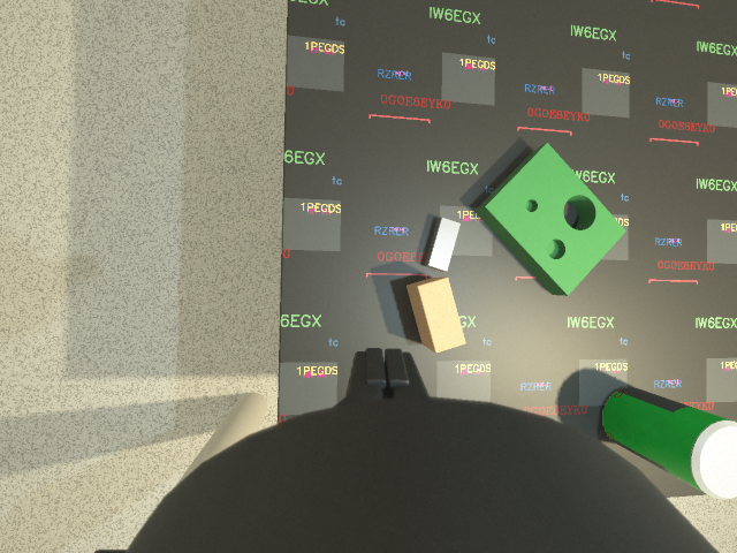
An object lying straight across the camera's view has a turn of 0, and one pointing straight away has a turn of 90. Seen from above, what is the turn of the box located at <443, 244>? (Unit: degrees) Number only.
73
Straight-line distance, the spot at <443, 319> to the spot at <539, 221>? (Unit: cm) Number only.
16.3
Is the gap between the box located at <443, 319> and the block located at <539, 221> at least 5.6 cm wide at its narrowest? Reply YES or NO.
YES
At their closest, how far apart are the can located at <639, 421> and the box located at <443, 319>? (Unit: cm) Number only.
21.7
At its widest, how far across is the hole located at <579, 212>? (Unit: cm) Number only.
4.1
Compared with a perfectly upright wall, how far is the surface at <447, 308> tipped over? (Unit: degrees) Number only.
90
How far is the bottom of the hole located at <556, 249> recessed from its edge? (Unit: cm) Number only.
1.0
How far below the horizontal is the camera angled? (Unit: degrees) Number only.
83
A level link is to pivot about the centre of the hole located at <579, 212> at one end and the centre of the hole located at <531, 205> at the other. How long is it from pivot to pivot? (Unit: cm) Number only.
6.0
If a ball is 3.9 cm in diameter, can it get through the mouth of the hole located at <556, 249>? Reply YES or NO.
NO
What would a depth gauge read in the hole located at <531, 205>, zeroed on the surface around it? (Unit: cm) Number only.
0.9
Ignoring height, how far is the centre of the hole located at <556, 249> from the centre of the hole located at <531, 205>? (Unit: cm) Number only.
5.7
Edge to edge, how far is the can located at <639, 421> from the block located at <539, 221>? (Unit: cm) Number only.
14.5
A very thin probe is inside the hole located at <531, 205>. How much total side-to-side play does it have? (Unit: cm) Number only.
1.5
